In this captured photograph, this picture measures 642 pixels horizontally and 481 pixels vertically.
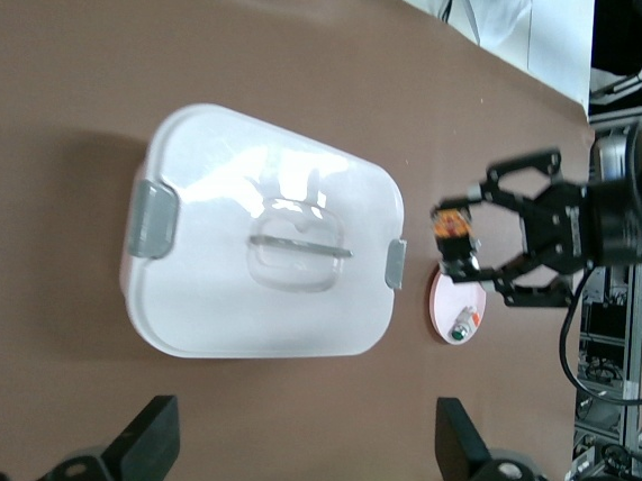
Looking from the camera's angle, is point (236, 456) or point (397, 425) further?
point (397, 425)

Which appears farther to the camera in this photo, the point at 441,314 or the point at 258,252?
the point at 441,314

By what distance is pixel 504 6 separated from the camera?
38.65 inches

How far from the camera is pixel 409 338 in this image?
32.02 inches

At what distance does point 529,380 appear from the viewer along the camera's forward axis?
1.11 metres

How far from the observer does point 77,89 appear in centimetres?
47.6

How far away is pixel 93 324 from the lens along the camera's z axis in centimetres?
48.6

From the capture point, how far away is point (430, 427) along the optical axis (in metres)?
0.86

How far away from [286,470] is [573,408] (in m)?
1.08

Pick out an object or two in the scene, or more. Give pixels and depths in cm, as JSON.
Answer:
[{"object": "whitish component", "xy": [462, 325], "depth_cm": 89.4}, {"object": "pink plate", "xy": [458, 298], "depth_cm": 89.1}, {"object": "box", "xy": [263, 196], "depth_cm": 44.3}, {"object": "switch", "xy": [453, 224], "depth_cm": 41.4}]

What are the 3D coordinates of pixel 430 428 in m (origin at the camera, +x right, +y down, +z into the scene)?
(0.221, 0.381, 0.859)

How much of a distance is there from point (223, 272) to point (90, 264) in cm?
17.5

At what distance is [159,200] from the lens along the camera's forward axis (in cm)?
37.7

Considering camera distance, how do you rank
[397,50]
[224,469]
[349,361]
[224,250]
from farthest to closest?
[397,50] > [349,361] > [224,469] > [224,250]

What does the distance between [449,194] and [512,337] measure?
0.43 metres

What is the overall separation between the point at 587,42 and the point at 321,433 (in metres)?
1.34

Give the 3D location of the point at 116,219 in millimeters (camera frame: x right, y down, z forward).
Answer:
(-232, -23, 500)

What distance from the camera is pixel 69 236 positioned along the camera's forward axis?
472mm
